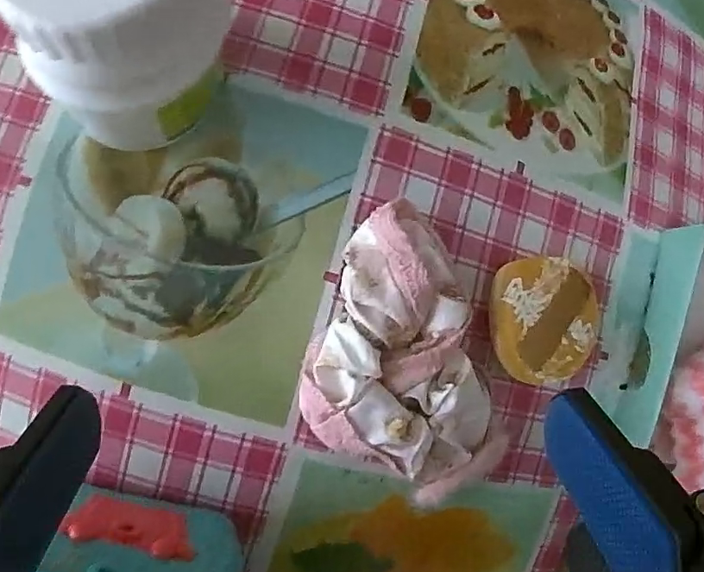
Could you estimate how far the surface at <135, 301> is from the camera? 17.3 cm
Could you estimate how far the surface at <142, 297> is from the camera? 17.4 cm
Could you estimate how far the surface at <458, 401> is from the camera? 17.5 cm
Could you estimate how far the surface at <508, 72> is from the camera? 20.6 cm
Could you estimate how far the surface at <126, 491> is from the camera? 17.1 cm
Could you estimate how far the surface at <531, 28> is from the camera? 20.9 cm
